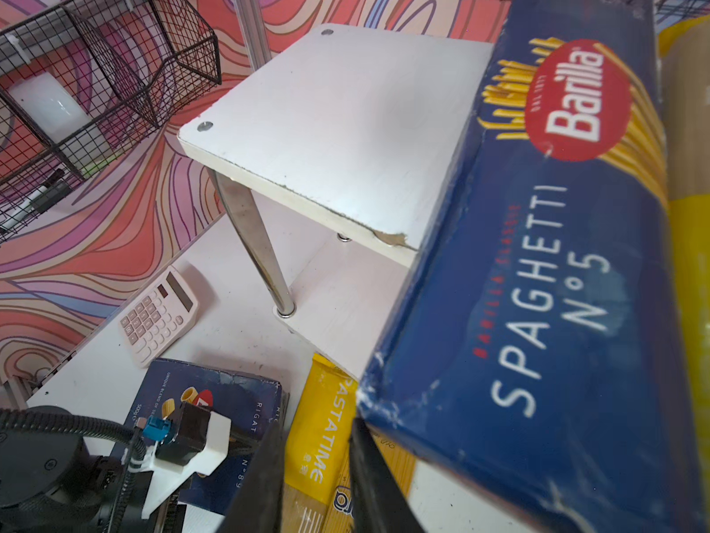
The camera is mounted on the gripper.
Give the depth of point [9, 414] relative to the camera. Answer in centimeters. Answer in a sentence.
The camera is separated from point [9, 414] by 12.9 cm.
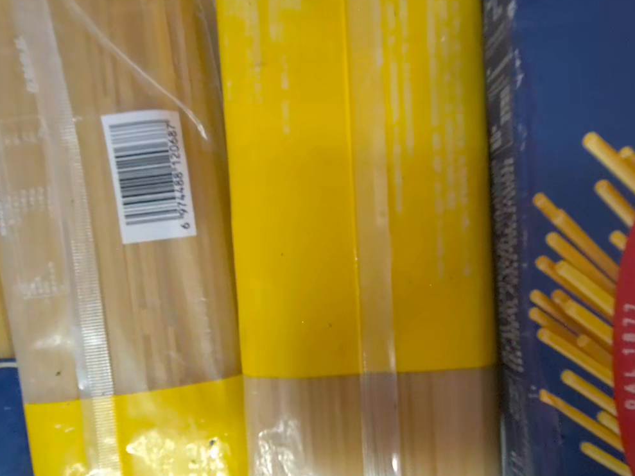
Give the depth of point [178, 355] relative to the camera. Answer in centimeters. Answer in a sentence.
The camera is separated from point [178, 355] by 14.3 cm.
